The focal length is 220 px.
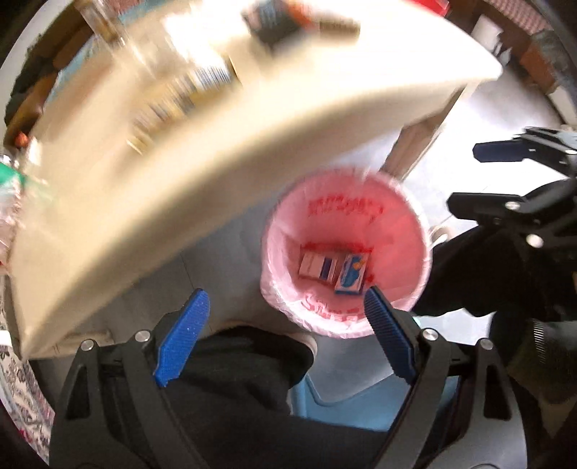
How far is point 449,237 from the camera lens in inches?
18.68

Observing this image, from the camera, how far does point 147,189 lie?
0.452ft

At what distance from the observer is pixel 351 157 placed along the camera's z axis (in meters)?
0.625

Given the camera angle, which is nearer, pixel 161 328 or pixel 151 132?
pixel 161 328

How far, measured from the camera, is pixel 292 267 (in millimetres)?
475

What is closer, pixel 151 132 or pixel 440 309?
pixel 151 132

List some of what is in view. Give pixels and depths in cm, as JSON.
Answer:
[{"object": "pink bag", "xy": [393, 231], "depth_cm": 37.9}, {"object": "cream table", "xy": [202, 202], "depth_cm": 15.1}, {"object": "light blue stool", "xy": [344, 403], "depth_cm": 30.2}]

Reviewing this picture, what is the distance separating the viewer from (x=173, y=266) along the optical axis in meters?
0.616

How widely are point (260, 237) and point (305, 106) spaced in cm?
49.1

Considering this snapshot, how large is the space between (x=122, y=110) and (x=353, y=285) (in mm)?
511

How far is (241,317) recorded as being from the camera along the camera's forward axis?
0.567m

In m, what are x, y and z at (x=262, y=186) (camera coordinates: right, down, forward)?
(-0.021, -0.037, 0.176)

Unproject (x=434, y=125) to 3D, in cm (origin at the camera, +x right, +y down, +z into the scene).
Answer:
(26.6, -19.6, 30.8)

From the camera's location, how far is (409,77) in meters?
0.140

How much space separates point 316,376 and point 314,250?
0.343 m

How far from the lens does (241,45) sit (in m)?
0.167

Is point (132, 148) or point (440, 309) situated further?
point (440, 309)

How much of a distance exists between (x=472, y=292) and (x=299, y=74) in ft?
1.318
